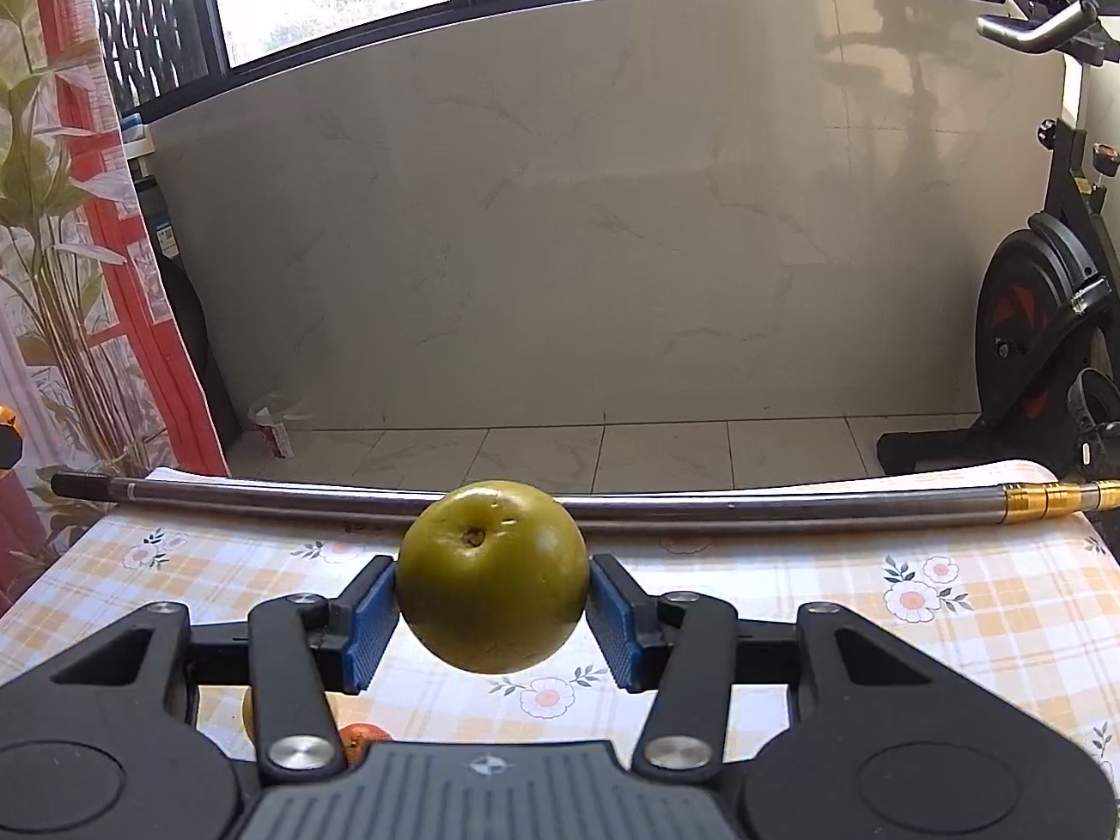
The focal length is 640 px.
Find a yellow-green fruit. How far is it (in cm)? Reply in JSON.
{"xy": [495, 558], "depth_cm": 12.1}
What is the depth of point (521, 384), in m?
1.55
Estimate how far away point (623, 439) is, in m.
1.48
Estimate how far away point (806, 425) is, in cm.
137.0
